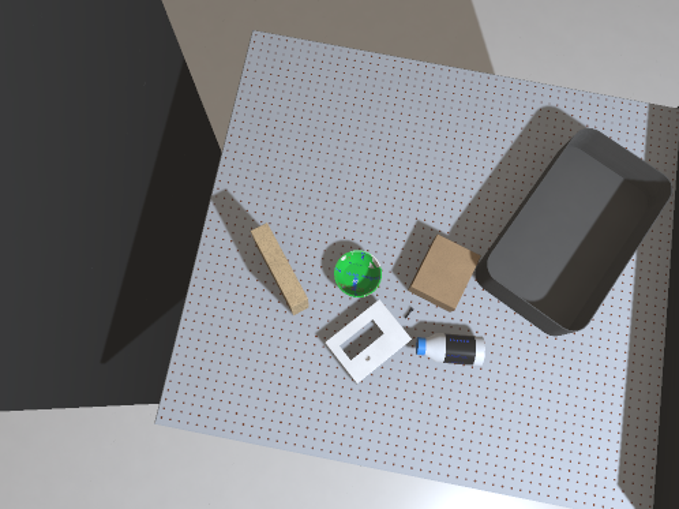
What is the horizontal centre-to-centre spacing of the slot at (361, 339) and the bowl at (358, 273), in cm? 11.4 centimetres
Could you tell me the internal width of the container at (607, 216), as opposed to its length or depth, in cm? 19.2 centimetres
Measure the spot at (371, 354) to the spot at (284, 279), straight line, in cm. 20.3 centimetres
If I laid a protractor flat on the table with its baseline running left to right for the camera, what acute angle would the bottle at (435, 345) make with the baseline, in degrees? 4°
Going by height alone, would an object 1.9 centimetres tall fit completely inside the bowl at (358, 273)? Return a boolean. true
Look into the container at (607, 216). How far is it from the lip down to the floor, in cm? 8.1 centimetres
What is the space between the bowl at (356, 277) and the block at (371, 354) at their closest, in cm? 1.6 centimetres
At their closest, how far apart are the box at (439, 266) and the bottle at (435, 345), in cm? 4.0 centimetres
